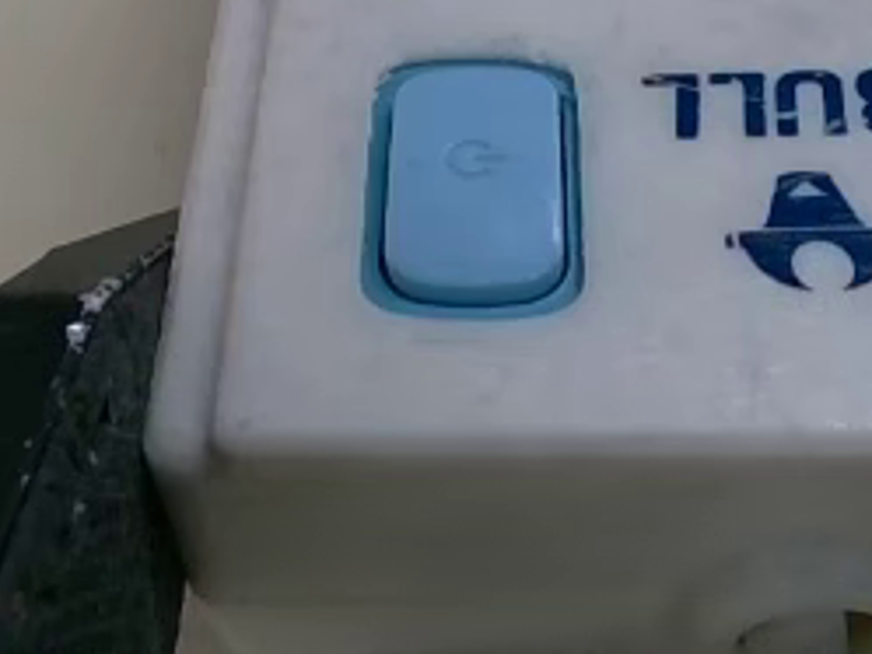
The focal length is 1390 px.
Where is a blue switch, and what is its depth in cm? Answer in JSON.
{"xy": [478, 134], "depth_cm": 8.4}
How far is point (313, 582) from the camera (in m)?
0.080
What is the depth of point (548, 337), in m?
0.076
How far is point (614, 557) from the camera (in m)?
0.078
